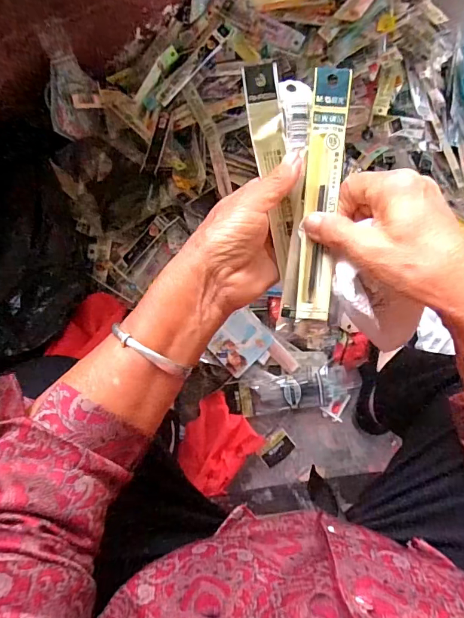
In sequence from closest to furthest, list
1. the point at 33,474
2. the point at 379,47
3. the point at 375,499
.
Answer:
1. the point at 33,474
2. the point at 375,499
3. the point at 379,47

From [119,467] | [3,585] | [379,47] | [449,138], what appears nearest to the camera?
[3,585]

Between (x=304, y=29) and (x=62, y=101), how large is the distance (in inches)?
17.60

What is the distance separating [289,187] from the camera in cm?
27.0

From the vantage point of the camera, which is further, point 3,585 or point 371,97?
point 371,97

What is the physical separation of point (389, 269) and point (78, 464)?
0.706 feet

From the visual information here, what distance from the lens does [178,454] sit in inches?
26.88

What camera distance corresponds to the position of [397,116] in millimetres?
735

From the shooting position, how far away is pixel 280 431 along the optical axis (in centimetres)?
71.5

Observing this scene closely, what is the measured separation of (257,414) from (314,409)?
0.105 m

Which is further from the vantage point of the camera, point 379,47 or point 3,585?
point 379,47

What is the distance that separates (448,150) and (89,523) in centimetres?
86.0

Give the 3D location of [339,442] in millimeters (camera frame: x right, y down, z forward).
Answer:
(193, 241, 722)

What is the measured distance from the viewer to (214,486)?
0.651 m

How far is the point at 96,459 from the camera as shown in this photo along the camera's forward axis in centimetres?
24.0

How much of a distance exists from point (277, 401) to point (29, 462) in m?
0.532

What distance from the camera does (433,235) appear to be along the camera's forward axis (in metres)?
0.225

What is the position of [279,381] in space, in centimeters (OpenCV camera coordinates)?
(8.5, 12.8, 71.4)

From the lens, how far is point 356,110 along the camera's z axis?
2.418 ft

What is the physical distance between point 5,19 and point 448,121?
0.798 meters

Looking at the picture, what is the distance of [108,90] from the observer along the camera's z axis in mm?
729

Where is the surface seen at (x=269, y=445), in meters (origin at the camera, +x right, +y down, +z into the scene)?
(0.066, 0.243, 0.712)

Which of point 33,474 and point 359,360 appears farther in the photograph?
point 359,360
